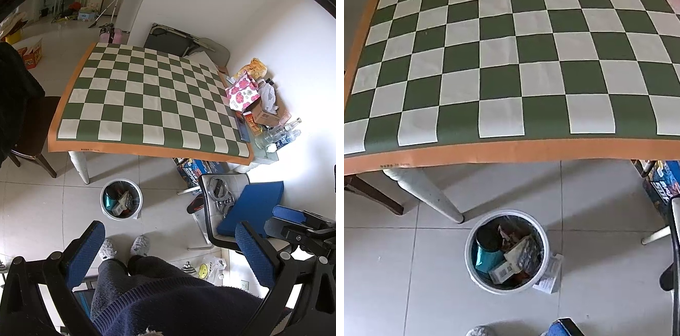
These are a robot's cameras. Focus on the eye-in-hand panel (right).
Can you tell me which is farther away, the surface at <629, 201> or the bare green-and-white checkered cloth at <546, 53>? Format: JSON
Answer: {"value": "surface at <629, 201>"}
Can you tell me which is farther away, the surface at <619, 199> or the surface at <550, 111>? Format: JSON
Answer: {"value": "surface at <619, 199>"}
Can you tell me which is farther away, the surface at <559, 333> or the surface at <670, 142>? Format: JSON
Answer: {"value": "surface at <670, 142>"}
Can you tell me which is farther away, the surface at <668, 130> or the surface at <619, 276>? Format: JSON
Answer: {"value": "surface at <619, 276>"}
